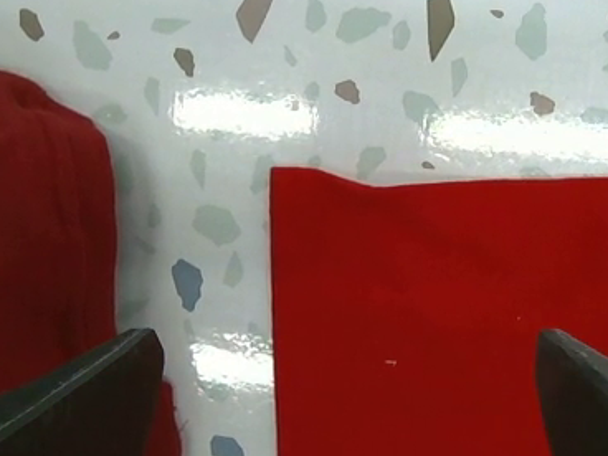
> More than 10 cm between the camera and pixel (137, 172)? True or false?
true
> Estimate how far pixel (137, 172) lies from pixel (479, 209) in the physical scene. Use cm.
About 14.2 cm apart.
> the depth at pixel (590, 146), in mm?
The depth is 250 mm.
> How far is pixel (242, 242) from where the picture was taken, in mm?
About 272 mm from the camera.
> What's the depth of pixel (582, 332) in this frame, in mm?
The camera is 254 mm from pixel (582, 332).
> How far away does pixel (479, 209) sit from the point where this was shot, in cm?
It's 25.7 cm away.
